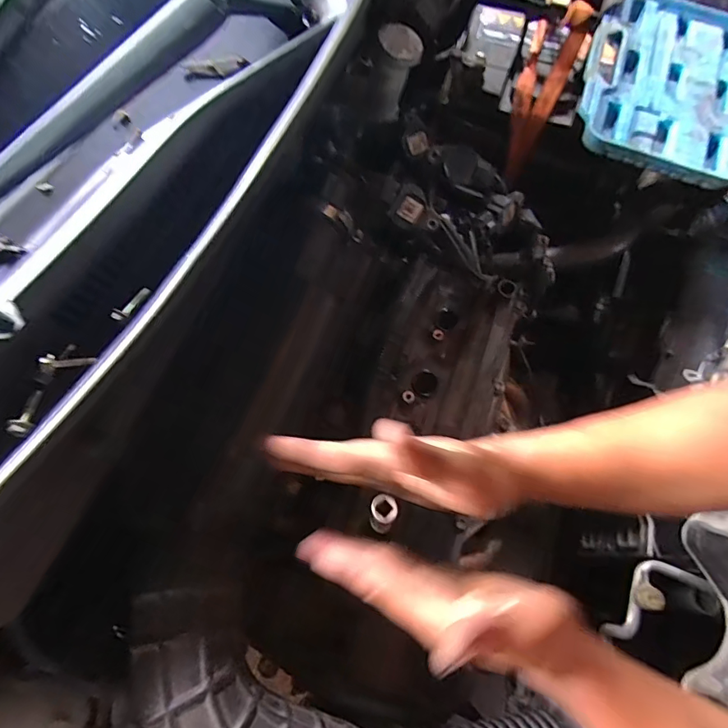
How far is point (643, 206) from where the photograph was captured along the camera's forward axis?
2.173 feet

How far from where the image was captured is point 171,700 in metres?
0.280

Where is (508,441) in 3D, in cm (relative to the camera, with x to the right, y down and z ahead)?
(10.3, 5.5, 32.1)

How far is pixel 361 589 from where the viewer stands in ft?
0.893

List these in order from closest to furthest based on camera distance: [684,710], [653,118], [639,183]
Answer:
[684,710], [653,118], [639,183]

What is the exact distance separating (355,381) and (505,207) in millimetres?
253

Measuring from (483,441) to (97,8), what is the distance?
1.462ft

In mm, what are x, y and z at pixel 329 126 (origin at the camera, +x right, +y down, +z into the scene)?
(-49, -339, 640)

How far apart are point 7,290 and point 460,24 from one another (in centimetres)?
67.0

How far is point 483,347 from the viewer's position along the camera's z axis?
0.494 meters

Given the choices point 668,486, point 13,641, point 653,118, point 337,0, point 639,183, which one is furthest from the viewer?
point 639,183

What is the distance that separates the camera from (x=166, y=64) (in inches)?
13.34

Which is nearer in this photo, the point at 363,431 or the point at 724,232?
the point at 363,431

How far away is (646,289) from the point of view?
26.04 inches

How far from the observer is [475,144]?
682mm

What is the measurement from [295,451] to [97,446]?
132 millimetres

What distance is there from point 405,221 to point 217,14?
0.225 meters

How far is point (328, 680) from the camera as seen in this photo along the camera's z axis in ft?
1.196

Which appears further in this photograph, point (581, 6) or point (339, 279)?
point (581, 6)

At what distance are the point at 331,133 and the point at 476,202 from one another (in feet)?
0.866

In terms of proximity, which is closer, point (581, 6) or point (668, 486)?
point (668, 486)

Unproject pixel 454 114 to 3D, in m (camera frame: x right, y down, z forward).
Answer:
(0.128, -0.353, 0.633)

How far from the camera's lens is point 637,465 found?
30.3cm
